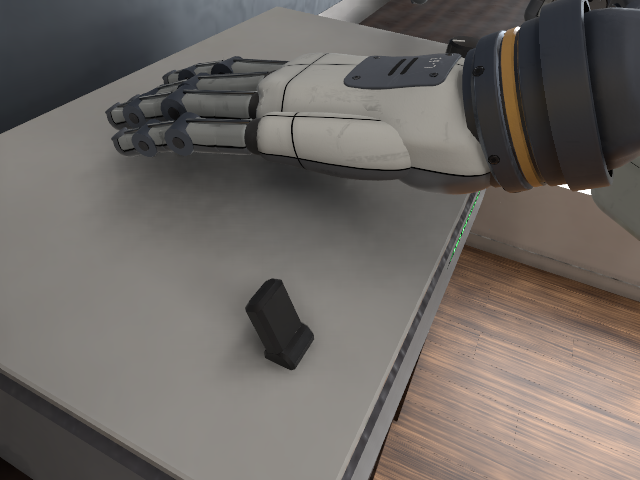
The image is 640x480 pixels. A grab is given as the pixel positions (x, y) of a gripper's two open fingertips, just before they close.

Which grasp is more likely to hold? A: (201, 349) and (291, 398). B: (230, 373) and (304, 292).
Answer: B

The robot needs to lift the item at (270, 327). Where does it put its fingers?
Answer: [[231, 313], [319, 351]]

